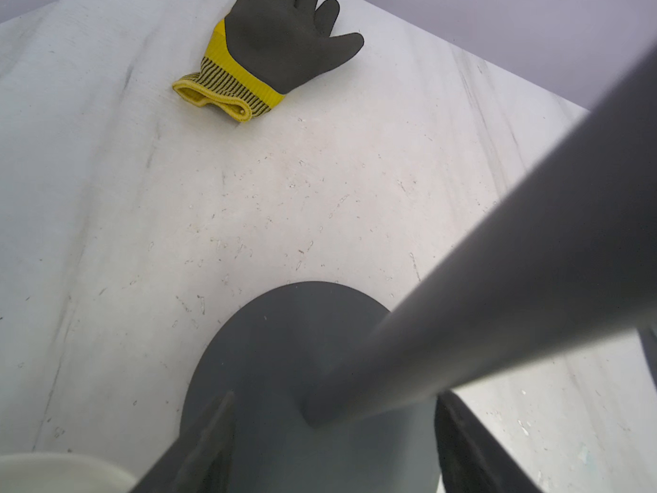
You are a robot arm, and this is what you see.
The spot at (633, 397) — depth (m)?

0.222m, roughly.

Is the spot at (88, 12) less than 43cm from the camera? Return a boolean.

true

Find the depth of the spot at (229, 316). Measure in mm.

196mm or so.

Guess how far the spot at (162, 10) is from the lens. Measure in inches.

About 12.7in from the camera.

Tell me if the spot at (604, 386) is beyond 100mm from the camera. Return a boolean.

true

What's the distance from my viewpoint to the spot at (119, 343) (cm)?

Somewhere near 18.0cm.

